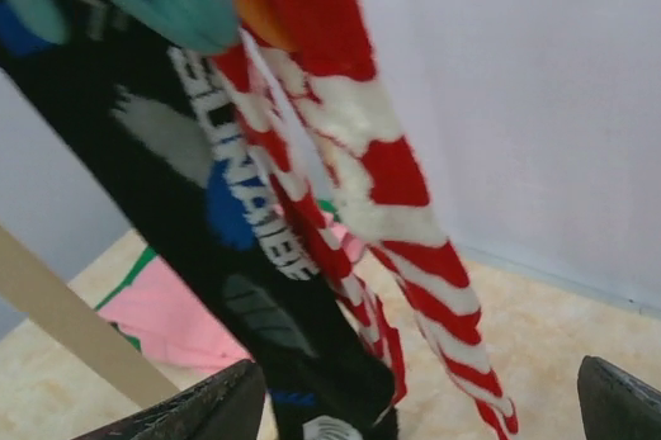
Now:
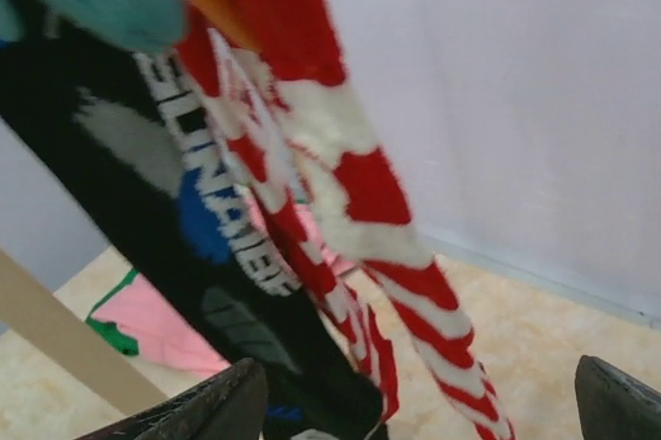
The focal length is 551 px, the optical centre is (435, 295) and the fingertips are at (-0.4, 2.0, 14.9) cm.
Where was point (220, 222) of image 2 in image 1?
[245, 210]
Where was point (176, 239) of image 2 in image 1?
[203, 227]
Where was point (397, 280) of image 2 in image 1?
[413, 261]
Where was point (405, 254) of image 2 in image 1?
[423, 234]
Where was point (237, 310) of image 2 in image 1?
[258, 295]
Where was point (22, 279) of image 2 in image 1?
[35, 267]
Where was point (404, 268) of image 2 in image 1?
[421, 247]
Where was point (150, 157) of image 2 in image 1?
[181, 149]
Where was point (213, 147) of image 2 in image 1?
[241, 139]
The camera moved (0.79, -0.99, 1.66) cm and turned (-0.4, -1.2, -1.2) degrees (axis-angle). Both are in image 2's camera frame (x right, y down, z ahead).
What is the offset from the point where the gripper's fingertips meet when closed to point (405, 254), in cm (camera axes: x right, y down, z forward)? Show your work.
Match in image 1: (423, 234)
Lens distortion: small
With the camera's turn undone = (423, 234) rotated by (0.4, 1.2, 1.2) degrees = (436, 230)
Parallax in x = 436 - 405 = 31 px
Pixels from centre = 436 - 435 = 1 px
Depth = (focal length * move right - pixels from centre * move ahead) / parallax = (551 * 0.79 - 1 * 1.66) / 31 = (435.29 - 1.66) / 31 = 433.63 / 31 = 14.0 cm
Right of the camera = (x - centre x) * depth / focal length = (405 - 435) * 14.0 / 551 = -0.8 cm
Down from the camera = (y - centre y) * depth / focal length = (254 - 295) * 14.0 / 551 = -1.0 cm
From the fingertips = (right, down, depth) - fingertips = (-0.8, -1.0, 14.0) - (-0.4, 2.0, 14.9) = (-0.4, -3.0, -0.9) cm
Between the fingers? no
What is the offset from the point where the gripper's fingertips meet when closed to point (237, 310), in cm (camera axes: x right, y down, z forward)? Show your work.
Match in image 1: (258, 295)
Lens distortion: small
With the camera's turn undone = (258, 295) rotated by (0.4, 1.2, 1.2) degrees = (271, 288)
Parallax in x = 271 - 237 = 34 px
Pixels from centre = 271 - 435 = -164 px
Depth = (focal length * move right - pixels from centre * move ahead) / parallax = (551 * 0.79 - (-164) * 1.66) / 34 = (435.29 - (-272.24)) / 34 = 707.53 / 34 = 20.8 cm
Right of the camera = (x - centre x) * depth / focal length = (237 - 435) * 20.8 / 551 = -7.5 cm
Down from the camera = (y - centre y) * depth / focal length = (310 - 295) * 20.8 / 551 = 0.6 cm
From the fingertips = (right, down, depth) - fingertips = (-7.5, 0.6, 20.8) - (-0.4, 2.0, 14.9) = (-7.1, -1.4, 5.9) cm
Between the fingers? no
